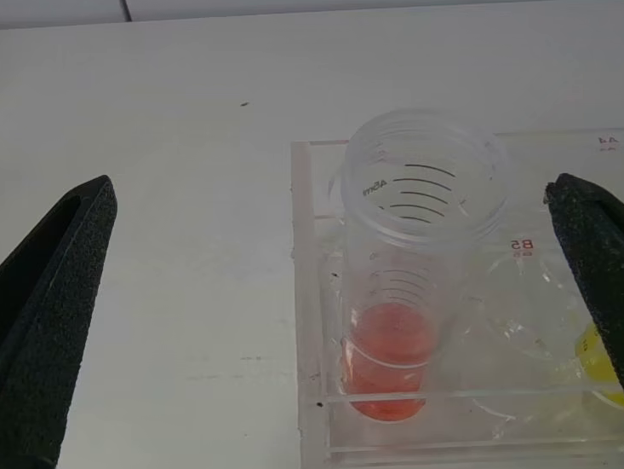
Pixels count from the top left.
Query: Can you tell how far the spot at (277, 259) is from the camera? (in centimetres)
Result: ~23.8 cm
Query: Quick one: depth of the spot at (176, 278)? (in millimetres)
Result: ~233 mm
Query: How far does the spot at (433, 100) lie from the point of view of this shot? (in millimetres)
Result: ~290 mm
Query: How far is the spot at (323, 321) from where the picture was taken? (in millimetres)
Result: ~220 mm
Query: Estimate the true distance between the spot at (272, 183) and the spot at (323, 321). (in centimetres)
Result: ~7.5 cm
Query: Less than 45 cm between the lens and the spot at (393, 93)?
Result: yes
